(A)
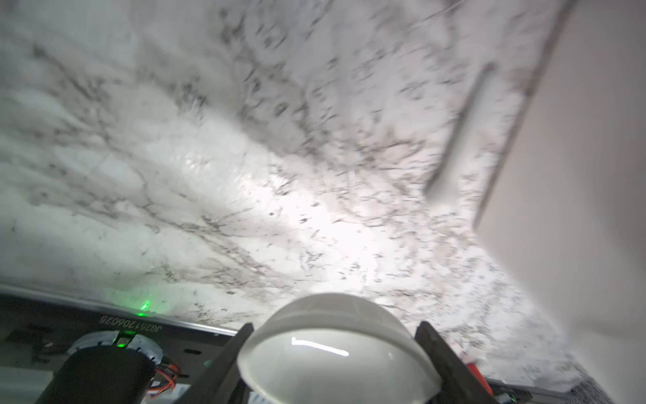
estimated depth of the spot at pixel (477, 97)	0.163 meters
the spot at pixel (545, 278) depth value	0.159 meters
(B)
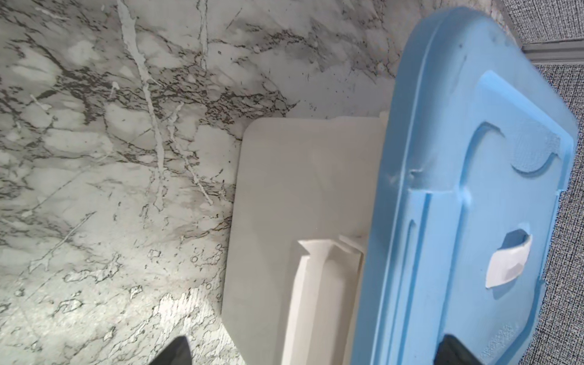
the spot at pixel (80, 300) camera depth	0.215 meters
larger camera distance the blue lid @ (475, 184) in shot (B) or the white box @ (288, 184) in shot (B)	the white box
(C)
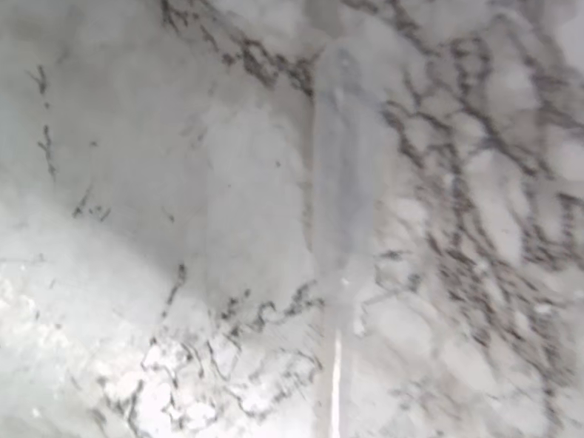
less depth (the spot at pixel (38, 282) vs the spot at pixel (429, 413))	the spot at pixel (38, 282)
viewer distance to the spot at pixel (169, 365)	0.126 meters
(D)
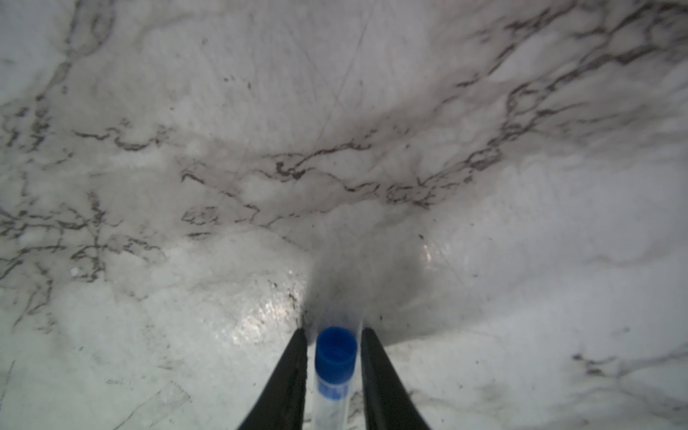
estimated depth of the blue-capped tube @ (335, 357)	0.088 meters
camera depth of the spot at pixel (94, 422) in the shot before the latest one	0.126 meters
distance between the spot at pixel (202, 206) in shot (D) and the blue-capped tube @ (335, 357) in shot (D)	0.069 meters
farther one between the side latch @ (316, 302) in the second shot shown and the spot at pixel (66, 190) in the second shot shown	the spot at pixel (66, 190) in the second shot shown
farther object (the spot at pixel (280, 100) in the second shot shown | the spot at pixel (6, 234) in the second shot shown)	the spot at pixel (280, 100) in the second shot shown
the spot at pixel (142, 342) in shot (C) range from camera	0.124 meters
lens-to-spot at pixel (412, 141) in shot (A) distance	0.169 meters
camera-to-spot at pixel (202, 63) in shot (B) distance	0.227 meters
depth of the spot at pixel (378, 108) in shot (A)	0.154 meters
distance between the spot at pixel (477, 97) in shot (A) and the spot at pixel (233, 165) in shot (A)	0.179 meters
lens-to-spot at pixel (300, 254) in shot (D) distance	0.086 meters
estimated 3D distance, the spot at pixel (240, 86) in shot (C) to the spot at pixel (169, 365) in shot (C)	0.068 meters
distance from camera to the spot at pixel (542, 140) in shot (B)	0.205 meters
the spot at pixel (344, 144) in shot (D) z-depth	0.073 meters
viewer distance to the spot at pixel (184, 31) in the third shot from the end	0.215 meters
